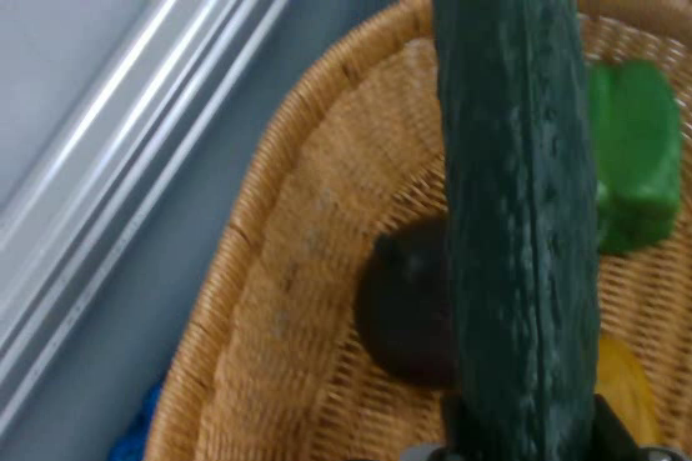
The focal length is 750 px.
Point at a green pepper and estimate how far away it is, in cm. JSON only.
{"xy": [641, 149], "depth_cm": 32.7}
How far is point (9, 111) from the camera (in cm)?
49.6
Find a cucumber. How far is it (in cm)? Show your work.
Pixel: (522, 249)
Opposite edges: (449, 267), (596, 258)
Apparent size = √((596 - 449)² + (267 - 258)²) = 147 px
Physical size ≈ 2.8 cm
Depth = focal length × physical size / apparent size = 750 × 2.8 / 147 = 14.3 cm
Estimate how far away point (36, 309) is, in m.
0.506
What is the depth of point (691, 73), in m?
0.363
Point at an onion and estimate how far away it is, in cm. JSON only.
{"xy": [406, 317], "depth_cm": 31.7}
